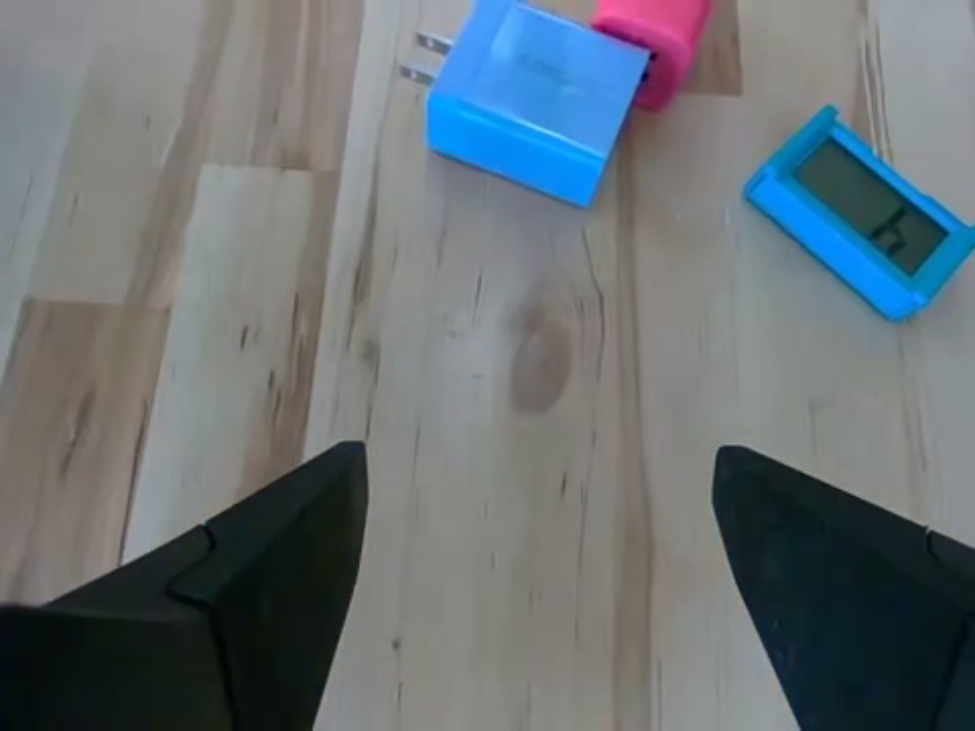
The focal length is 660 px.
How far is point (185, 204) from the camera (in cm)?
20.3
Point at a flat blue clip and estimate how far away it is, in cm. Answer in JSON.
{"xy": [866, 212], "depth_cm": 20.0}
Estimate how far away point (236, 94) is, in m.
0.214
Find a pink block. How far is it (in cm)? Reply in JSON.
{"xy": [653, 35], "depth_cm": 19.2}
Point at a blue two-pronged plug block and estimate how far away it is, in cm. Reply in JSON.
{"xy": [531, 102], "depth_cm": 18.7}
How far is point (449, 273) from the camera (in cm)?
20.1
